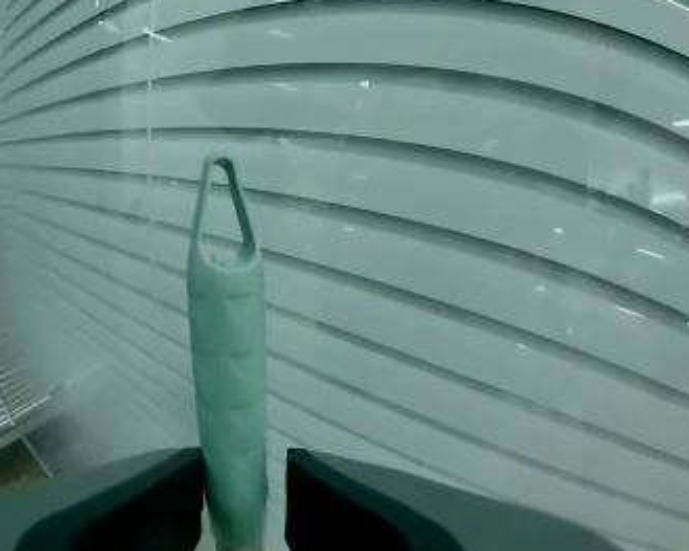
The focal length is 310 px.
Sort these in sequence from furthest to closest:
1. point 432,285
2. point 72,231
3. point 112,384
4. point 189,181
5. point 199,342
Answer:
point 112,384
point 72,231
point 189,181
point 432,285
point 199,342

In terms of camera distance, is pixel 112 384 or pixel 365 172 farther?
pixel 112 384

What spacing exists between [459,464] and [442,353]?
0.155ft

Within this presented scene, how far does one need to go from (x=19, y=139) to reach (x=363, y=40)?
271mm

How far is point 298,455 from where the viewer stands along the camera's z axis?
0.283 feet

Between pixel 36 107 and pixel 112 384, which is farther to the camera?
pixel 112 384

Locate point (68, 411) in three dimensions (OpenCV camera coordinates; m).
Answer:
(-0.319, 0.165, 0.261)

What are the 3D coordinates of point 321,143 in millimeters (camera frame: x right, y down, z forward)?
(-6, -41, 97)

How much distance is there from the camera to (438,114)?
3.30 inches

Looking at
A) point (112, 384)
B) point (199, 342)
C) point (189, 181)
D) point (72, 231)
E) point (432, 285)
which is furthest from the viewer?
point (112, 384)

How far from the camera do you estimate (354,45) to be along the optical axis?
8.4 centimetres

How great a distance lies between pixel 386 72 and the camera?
0.086 m

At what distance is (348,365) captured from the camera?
0.376ft

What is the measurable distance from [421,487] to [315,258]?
0.075 meters

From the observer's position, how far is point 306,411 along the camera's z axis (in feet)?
0.419

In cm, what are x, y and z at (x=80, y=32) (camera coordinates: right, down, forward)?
(-13.6, -14.5, 11.4)

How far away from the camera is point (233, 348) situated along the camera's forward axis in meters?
0.079

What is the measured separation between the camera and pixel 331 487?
0.072m

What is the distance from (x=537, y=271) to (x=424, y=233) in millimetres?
33

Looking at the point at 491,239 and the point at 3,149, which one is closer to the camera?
the point at 491,239

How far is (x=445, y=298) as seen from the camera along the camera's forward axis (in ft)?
0.320

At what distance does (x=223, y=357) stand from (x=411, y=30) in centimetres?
10.4

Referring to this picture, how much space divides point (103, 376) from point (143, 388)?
0.188 ft
